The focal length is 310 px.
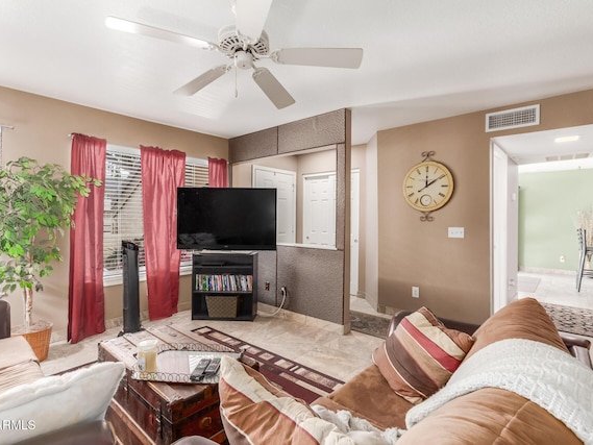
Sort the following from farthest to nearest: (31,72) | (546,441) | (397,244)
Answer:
(397,244) > (31,72) > (546,441)

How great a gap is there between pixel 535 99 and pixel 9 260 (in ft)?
17.6

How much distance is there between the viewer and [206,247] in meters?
3.83

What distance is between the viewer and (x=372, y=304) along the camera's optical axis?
4.63m

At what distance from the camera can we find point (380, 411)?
1444 mm

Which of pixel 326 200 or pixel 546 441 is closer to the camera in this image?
pixel 546 441

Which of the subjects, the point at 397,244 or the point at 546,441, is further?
the point at 397,244

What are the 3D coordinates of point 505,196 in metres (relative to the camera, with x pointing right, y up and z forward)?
(2.90, 0.36, 4.34)

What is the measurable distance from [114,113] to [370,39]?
307 cm

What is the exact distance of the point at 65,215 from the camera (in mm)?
2899

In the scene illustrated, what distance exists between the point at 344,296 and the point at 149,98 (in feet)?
9.76

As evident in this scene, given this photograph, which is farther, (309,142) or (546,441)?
(309,142)

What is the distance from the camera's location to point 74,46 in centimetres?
222

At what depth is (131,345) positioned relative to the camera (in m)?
2.17

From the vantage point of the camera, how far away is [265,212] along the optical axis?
3.82 m

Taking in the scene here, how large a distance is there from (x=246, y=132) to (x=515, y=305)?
3909 mm

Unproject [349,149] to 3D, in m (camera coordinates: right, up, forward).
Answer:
(0.61, 0.83, 3.56)

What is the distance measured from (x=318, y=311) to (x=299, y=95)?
8.02 ft

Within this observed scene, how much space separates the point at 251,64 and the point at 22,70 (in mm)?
2195

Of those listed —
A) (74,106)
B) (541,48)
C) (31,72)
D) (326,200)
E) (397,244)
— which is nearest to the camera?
(541,48)

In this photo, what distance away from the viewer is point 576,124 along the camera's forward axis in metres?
2.95

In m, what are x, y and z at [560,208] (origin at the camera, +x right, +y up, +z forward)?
(5.96, 0.31, 7.09)

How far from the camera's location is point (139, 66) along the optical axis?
2.51 m
